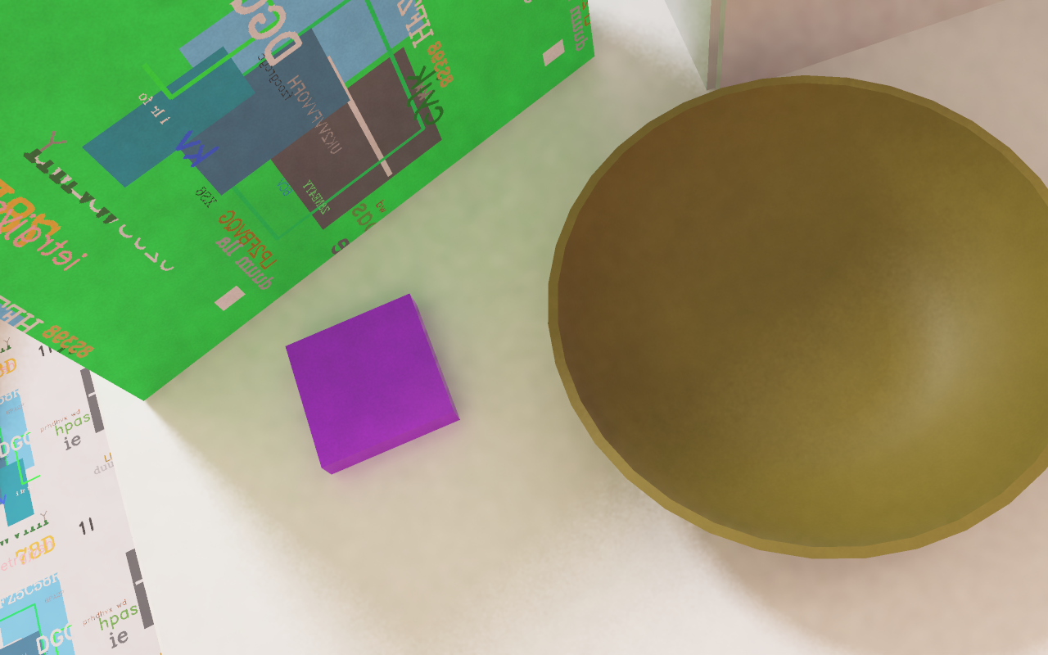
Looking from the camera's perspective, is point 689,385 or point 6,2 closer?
point 6,2

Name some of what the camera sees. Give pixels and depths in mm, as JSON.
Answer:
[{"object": "tile", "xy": [370, 384], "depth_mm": 307}]

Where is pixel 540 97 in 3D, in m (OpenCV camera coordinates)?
(0.007, -0.090, 0.352)

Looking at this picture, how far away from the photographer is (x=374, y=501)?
0.988 feet

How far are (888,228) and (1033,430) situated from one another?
8.3cm

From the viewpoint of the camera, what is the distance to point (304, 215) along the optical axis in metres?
0.312

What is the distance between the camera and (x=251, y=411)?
32.1 cm

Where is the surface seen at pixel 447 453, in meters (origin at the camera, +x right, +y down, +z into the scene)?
(-0.026, 0.042, 0.303)

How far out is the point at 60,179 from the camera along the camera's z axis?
0.238 m

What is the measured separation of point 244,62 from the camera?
0.818 feet

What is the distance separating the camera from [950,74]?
32.9 centimetres

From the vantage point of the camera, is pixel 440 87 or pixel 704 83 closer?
pixel 440 87

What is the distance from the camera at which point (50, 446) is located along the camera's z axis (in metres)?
1.246

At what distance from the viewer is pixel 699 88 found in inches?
13.52

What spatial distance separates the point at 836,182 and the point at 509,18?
0.404 feet

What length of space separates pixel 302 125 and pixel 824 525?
0.638ft

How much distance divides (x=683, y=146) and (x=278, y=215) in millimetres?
137

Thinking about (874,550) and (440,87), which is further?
(440,87)
